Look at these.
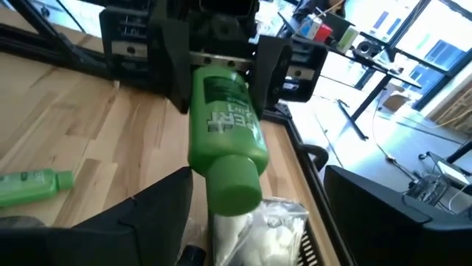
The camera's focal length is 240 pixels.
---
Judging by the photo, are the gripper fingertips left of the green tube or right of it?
Right
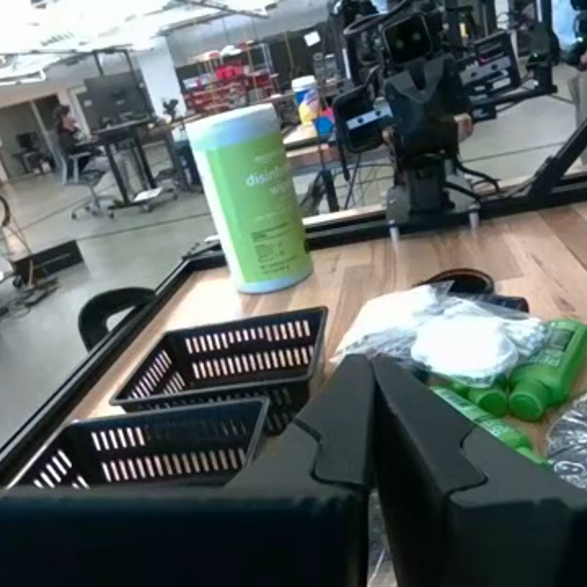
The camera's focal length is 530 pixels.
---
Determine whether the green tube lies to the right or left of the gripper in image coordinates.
Right
